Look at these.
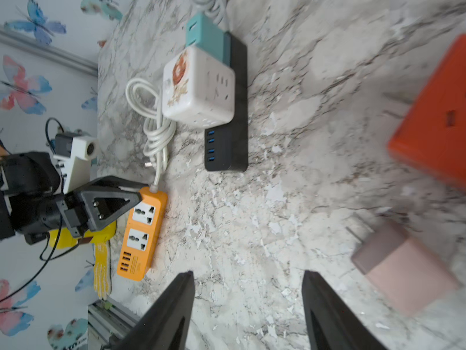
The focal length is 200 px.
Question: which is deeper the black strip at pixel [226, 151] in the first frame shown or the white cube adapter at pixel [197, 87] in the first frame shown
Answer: black strip

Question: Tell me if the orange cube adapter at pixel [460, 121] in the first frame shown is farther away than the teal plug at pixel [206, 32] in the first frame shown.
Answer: nope

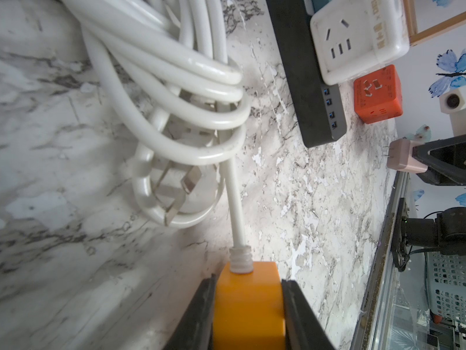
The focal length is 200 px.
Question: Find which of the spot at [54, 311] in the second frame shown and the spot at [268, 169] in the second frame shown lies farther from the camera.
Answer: spot at [268, 169] in the second frame shown

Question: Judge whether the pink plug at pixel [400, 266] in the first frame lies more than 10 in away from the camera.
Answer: nope

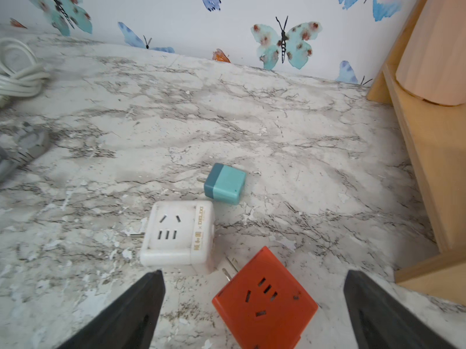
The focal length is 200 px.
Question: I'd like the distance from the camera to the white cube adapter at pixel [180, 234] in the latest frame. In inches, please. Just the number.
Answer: 7.1

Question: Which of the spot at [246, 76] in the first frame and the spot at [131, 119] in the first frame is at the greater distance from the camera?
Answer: spot at [131, 119] in the first frame

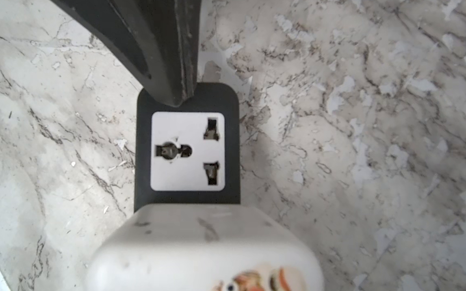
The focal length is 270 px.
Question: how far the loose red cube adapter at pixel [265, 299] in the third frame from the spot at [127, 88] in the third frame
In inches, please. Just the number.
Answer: 17.2

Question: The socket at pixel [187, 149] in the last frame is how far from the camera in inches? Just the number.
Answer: 5.0

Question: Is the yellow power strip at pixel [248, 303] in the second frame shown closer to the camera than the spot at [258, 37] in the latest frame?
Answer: yep

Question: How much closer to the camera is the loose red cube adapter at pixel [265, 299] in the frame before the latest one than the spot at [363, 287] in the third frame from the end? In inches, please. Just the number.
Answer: 5.7

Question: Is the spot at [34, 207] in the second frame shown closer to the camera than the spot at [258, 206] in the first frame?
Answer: yep

